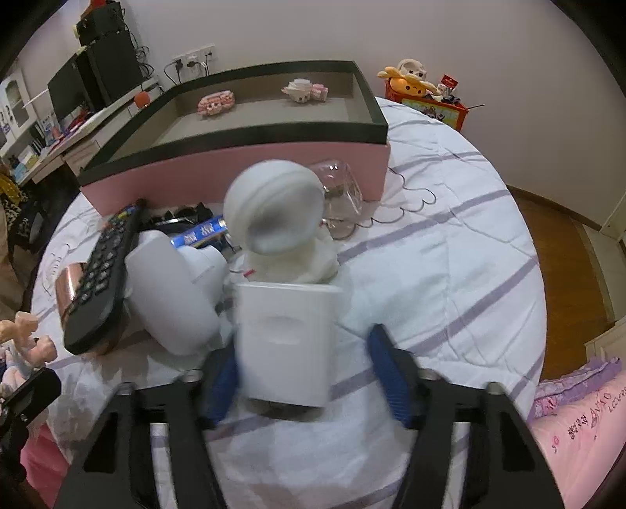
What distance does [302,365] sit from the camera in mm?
88

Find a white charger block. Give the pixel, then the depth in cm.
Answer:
(286, 345), 8.9 cm

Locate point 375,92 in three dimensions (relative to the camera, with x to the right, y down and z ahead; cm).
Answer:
(31.0, -81.8, 87.2)

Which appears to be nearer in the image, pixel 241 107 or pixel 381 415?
pixel 381 415

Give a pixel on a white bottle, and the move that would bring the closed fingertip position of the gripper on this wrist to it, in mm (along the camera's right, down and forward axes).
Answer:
(172, 294), offset (-60, -25, -36)

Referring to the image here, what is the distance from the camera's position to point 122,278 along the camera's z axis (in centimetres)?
8.9

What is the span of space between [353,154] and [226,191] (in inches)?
3.65

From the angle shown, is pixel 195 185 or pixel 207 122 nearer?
pixel 195 185

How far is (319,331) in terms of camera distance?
0.290 feet

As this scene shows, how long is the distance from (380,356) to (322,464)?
5.8cm

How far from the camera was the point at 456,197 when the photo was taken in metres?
0.162

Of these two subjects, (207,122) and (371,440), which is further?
(207,122)

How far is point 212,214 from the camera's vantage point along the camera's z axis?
0.541 ft

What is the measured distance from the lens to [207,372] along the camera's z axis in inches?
3.11

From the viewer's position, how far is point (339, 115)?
23.6cm

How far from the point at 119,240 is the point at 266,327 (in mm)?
106

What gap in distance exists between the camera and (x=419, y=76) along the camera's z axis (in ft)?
1.946

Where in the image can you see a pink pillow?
(579,431)

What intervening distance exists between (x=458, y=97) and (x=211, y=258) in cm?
130.5

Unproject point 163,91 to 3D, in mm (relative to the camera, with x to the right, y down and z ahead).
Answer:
(-769, -940, 847)
